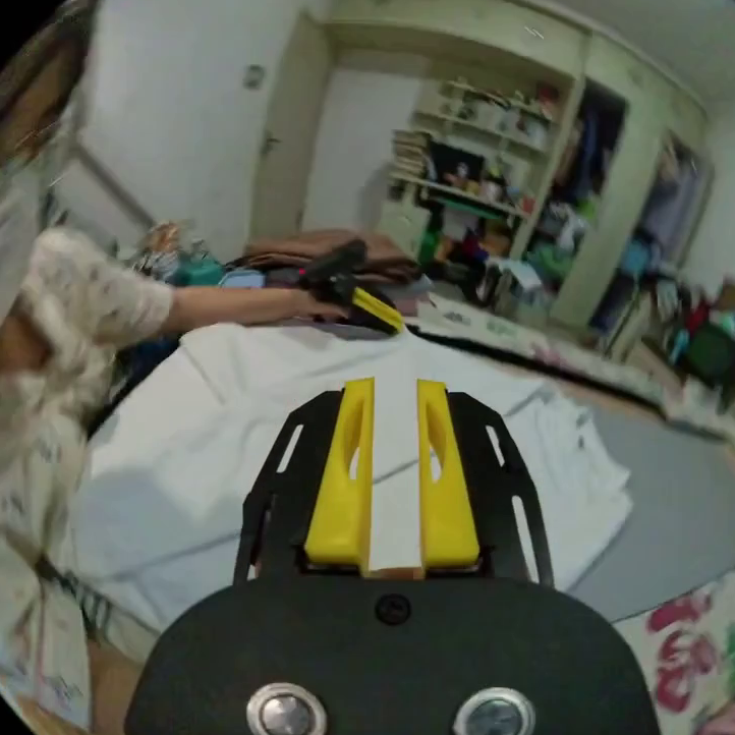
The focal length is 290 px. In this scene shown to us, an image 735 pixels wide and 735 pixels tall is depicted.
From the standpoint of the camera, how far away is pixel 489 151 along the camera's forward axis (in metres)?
2.930

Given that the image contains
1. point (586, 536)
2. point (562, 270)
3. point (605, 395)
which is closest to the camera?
point (586, 536)

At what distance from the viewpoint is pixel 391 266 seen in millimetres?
869

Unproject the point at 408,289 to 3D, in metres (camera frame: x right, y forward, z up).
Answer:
(0.133, 0.932, 0.258)

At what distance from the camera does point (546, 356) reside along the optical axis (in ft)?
2.936

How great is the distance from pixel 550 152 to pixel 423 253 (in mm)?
1983

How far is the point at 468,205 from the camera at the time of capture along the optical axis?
9.533 ft

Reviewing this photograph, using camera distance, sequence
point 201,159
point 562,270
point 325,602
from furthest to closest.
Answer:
point 562,270, point 201,159, point 325,602

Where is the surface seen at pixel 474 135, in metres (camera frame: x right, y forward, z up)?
(1.279, 2.869, 2.982)

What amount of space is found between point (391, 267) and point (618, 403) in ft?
2.984

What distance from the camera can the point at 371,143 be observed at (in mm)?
3218

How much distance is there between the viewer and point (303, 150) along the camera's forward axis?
3.202 metres

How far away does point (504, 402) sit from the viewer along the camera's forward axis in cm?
58.2

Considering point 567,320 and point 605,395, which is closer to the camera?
point 605,395

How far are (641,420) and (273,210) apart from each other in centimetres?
392.8

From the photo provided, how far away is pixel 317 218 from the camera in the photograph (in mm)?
3925

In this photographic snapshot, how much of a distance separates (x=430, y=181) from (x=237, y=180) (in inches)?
79.47

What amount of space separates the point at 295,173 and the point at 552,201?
3160 mm

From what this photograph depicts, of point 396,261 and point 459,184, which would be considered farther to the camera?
point 459,184

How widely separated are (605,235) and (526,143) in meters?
1.502

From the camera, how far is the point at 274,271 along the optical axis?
811 millimetres

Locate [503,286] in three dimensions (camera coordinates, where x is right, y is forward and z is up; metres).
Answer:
(1.540, 3.034, 0.953)

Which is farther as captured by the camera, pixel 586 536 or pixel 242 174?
pixel 242 174
